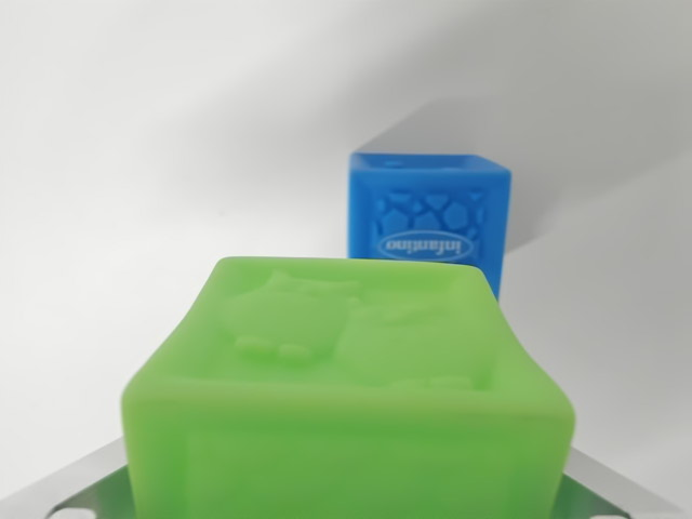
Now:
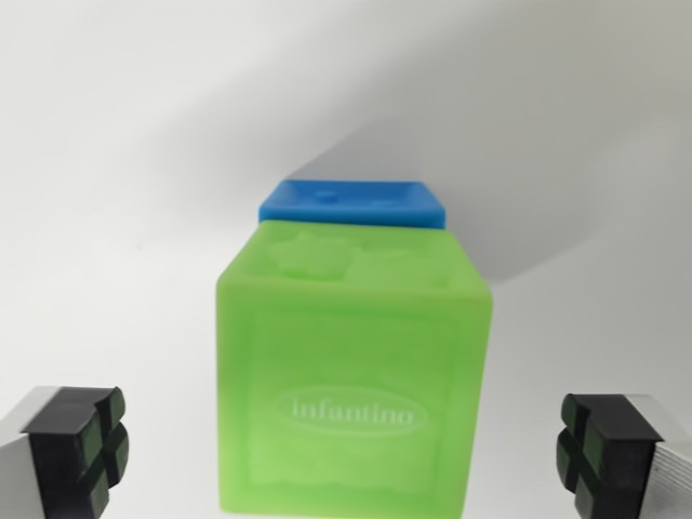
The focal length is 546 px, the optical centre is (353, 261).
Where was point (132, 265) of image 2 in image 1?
[214, 229]
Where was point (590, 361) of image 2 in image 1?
[621, 319]
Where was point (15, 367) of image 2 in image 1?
[105, 321]
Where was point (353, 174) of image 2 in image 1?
[414, 148]
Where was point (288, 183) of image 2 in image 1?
[358, 155]
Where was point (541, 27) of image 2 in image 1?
[585, 18]
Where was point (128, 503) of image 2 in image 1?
hidden
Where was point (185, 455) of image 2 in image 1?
hidden
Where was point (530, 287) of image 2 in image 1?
[569, 251]
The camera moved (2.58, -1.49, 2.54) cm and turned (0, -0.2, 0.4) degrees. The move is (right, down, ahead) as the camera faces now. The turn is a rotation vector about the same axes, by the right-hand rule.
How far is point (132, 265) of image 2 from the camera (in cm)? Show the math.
Same point in image 1: (214, 229)
Lens distortion: small
Corrected for the turn = (214, 229) rotated by (0, 0.2, -0.4) degrees = (216, 230)
Parallax in x = 216 - 132 = 84 px
Pixels from centre = 216 - 353 = -137 px
Depth = (focal length * move right - pixels from centre * move ahead) / parallax = (546 * 2.58 - (-137) * 2.54) / 84 = (1408.68 - (-347.98)) / 84 = 1756.66 / 84 = 20.9 cm
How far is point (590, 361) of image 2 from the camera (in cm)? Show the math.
Same point in image 1: (621, 319)
Lens distortion: small
Corrected for the turn = (621, 319) rotated by (0, 0.2, -0.4) degrees = (624, 317)
Parallax in y = 317 - 361 = -44 px
Pixels from centre = 317 - 261 = 56 px
Depth = (focal length * move down - pixels from centre * move ahead) / parallax = (546 * (-1.49) - 56 * 2.54) / (-44) = (-813.54 - 142.24) / (-44) = -955.78 / (-44) = 21.7 cm
